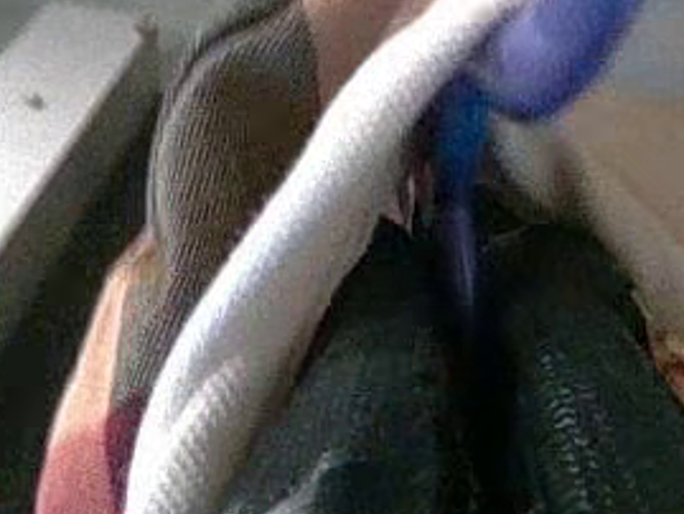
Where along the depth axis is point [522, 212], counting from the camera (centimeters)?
~9.1 cm.
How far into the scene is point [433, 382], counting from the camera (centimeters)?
~6.7 cm.
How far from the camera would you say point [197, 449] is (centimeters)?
~7.0 cm.
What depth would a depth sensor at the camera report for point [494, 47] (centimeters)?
~6.9 cm.
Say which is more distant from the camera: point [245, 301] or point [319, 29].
Point [319, 29].
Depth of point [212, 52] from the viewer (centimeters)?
~9.3 cm.
